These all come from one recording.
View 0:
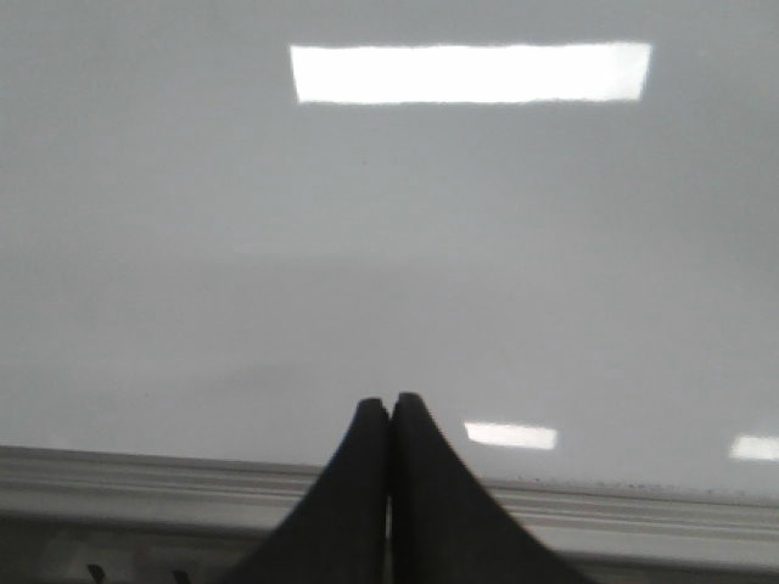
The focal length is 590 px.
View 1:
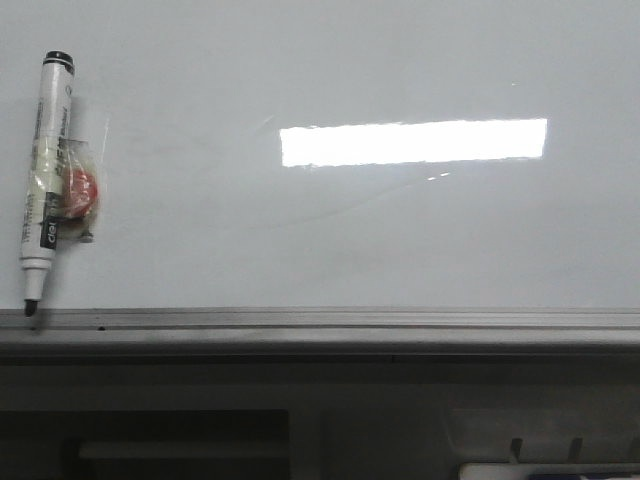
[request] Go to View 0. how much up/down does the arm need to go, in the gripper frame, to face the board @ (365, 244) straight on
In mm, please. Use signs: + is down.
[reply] -15
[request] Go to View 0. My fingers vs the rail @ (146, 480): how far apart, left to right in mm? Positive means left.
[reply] 74
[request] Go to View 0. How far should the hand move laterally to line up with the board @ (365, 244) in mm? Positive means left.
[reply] 9
